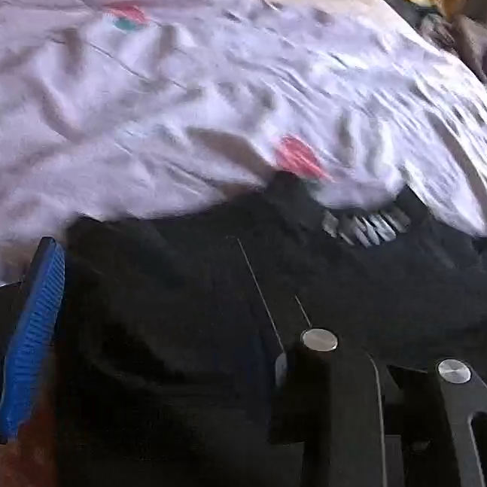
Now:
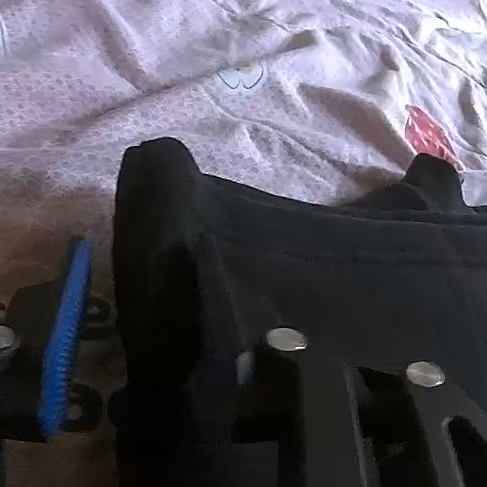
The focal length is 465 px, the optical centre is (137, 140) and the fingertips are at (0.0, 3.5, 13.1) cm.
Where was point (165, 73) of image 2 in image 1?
[86, 126]
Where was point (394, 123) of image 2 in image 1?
[262, 150]
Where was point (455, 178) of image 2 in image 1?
[312, 186]
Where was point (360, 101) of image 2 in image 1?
[233, 136]
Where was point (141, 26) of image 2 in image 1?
[69, 94]
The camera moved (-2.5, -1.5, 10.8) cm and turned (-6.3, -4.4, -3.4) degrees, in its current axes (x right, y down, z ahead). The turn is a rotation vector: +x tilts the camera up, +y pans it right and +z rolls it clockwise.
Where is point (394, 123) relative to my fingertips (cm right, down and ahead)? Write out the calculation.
Same point in image 1: (262, 150)
Lens distortion: too large to triangulate
Depth ≈ 24.5 cm
Right of the camera ≈ 15.2 cm
Down from the camera ≈ -1.0 cm
From the fingertips = (right, down, depth) − fingertips = (15.2, -1.0, 24.5) − (0.0, 3.5, 13.1) = (15.2, -4.5, 11.4) cm
Would closing now pinch that exact spot? no
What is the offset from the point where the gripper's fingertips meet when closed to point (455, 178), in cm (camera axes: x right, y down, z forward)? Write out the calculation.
Same point in image 1: (312, 186)
Lens distortion: too large to triangulate
Depth ≈ 19.6 cm
Right of the camera ≈ 16.2 cm
Down from the camera ≈ 2.0 cm
From the fingertips = (right, down, depth) − fingertips = (16.2, 2.0, 19.6) − (0.0, 3.5, 13.1) = (16.2, -1.5, 6.5) cm
Would closing now pinch that exact spot? no
